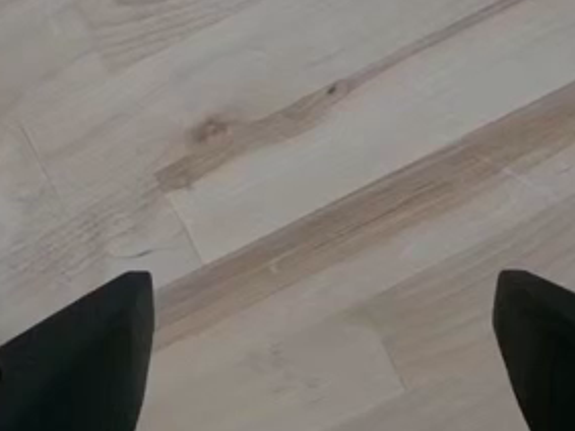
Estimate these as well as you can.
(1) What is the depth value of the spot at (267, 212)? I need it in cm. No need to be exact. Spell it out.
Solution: thirty centimetres
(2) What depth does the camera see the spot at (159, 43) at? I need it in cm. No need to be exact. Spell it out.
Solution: twenty-nine centimetres
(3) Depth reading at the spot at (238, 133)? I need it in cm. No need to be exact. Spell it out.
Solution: twenty-nine centimetres
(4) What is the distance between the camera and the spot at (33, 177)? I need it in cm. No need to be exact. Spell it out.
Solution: twenty-nine centimetres
